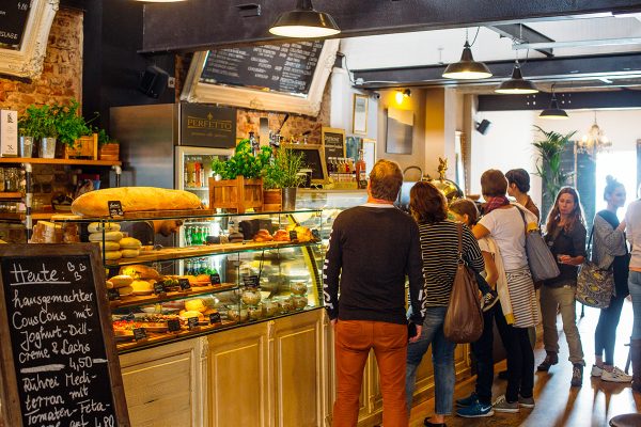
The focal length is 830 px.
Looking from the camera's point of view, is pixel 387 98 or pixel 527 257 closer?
pixel 527 257

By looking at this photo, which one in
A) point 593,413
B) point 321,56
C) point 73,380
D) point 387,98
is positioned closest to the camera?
point 73,380

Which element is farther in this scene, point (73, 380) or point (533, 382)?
point (533, 382)

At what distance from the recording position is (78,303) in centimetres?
321

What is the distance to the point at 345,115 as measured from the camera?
32.4ft

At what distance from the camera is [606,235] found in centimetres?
643

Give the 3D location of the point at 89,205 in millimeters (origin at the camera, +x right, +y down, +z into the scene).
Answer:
(-1077, -37, 3885)

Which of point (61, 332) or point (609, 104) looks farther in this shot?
point (609, 104)

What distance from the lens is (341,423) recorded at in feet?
14.2

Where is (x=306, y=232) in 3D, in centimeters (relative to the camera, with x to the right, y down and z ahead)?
(-9, 11, 500)

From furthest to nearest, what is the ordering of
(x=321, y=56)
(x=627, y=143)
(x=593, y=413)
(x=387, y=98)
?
1. (x=627, y=143)
2. (x=387, y=98)
3. (x=321, y=56)
4. (x=593, y=413)

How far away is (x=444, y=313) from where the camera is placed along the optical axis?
495 centimetres

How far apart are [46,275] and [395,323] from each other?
1807 millimetres

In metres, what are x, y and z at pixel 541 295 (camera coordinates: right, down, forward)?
(1.80, 0.67, 6.83)

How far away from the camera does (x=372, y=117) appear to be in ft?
34.9

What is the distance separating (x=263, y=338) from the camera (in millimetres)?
4539

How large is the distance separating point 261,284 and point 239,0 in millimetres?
2545

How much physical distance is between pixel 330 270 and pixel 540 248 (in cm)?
218

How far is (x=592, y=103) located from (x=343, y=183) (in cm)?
823

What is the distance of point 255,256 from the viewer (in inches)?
184

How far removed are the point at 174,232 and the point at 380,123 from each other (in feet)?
22.8

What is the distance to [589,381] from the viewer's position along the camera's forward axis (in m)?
6.68

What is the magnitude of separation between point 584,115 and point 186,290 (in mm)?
14027
